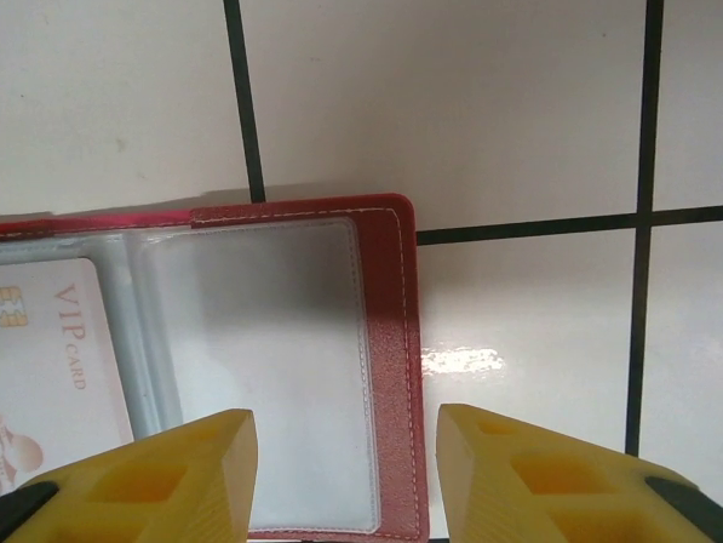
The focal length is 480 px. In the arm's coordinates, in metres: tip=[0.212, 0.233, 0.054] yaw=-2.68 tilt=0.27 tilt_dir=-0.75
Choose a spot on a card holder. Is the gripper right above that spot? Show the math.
Card holder: pixel (275, 309)
Going straight down, the gripper lands at: (357, 356)
Gap right in the picture ≈ -0.021 m
Gap up in the picture ≈ 0.013 m
Picture right, in the arm's axes = (cos(yaw), sin(yaw)) = (cos(-2.68), sin(-2.68)) = (-0.895, -0.445)
Picture up, in the arm's axes = (-sin(yaw), cos(yaw)) = (0.445, -0.895)
Move = gap right × picture right + gap up × picture up = -0.021 × (-0.895, -0.445) + 0.013 × (0.445, -0.895) = (0.025, -0.002) m
Target = tip + move = (0.212, 0.233) + (0.025, -0.002) = (0.237, 0.231) m
Distance to move = √(0.025² + (-0.002)²) = 0.025 m
Lined up (within 0.02 m)? 0.025 ≥ 0.02, so no
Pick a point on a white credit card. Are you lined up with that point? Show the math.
White credit card: pixel (35, 392)
Going straight down, the gripper lands at: (357, 356)
Gap right in the picture ≈ -0.094 m
Gap up in the picture ≈ -0.011 m
Picture right, in the arm's axes = (cos(yaw), sin(yaw)) = (cos(-2.68), sin(-2.68)) = (-0.895, -0.445)
Picture up, in the arm's axes = (-sin(yaw), cos(yaw)) = (0.445, -0.895)
Move = gap right × picture right + gap up × picture up = -0.094 × (-0.895, -0.445) + (-0.011) × (0.445, -0.895) = (0.079, 0.052) m
Target = tip + move = (0.212, 0.233) + (0.079, 0.052) = (0.291, 0.285) m
Distance to move = √(0.079² + 0.052²) = 0.095 m
Lined up (within 0.02 m)? 0.095 ≥ 0.02, so no
